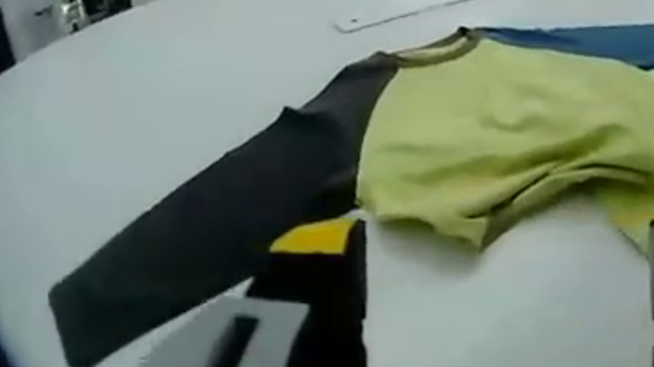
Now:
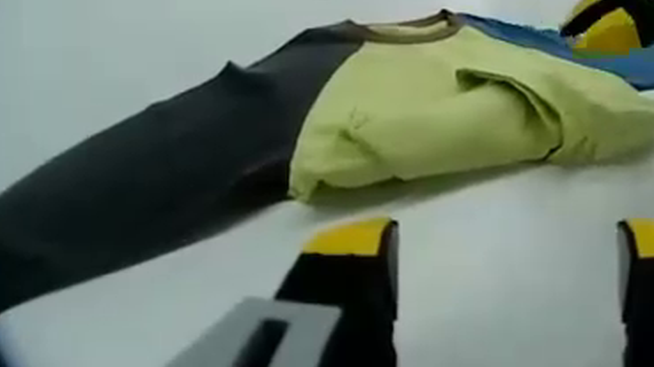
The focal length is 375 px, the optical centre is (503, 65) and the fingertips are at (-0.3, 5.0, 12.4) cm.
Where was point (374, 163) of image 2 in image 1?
[427, 176]
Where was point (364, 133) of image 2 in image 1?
[415, 152]
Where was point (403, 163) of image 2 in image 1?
[453, 178]
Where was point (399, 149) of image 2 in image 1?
[446, 162]
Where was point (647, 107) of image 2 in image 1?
out of view
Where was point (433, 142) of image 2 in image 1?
[476, 154]
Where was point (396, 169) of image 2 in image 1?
[446, 178]
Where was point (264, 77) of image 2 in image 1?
[319, 114]
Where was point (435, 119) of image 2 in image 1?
[473, 130]
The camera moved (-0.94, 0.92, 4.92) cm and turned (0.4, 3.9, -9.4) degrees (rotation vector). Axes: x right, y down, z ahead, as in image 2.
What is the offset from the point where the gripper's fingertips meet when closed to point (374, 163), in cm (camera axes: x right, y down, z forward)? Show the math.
Match in image 1: (427, 176)
Lens distortion: small
With the camera's turn undone = (427, 176) rotated by (-0.4, -3.9, 9.4) degrees = (382, 165)
Shift in x = 382 - 374 = 8 px, too small to triangulate
Depth ≈ 19.5 cm
Right of the camera ≈ -7.2 cm
Down from the camera ≈ 5.5 cm
Offset = (right, down, depth) - fingertips = (-7.2, 5.5, 19.5) - (-0.3, 5.0, 12.4) = (-6.9, 0.5, 7.1) cm
Would the fingertips close on that exact spot? no
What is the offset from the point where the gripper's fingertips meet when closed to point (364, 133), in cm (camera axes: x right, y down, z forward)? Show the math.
Match in image 1: (415, 152)
Lens distortion: too large to triangulate
Depth ≈ 19.3 cm
Right of the camera ≈ -7.7 cm
Down from the camera ≈ 3.8 cm
Offset = (right, down, depth) - fingertips = (-7.7, 3.8, 19.3) - (-0.3, 5.0, 12.4) = (-7.4, -1.2, 6.9) cm
Would the fingertips close on that exact spot? no
